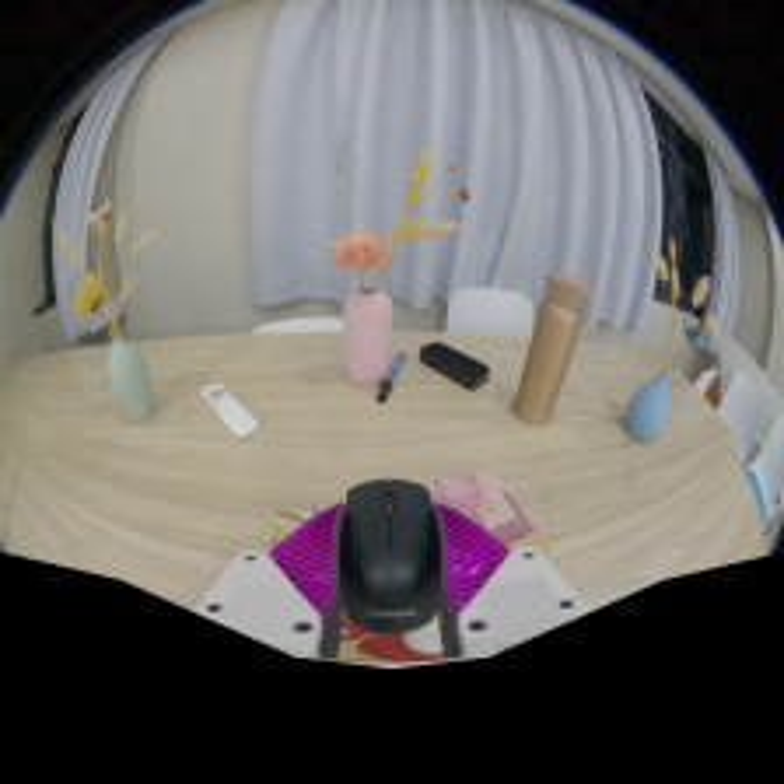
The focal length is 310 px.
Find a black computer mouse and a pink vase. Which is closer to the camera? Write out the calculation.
Black computer mouse: at (390, 537), depth ≈ 11.6 cm
Pink vase: at (365, 313), depth ≈ 40.2 cm
Comparison: 11.6 < 40.2
Closer to the camera: black computer mouse
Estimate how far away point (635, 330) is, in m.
1.160
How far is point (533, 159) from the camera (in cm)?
68.3
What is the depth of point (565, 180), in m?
0.746
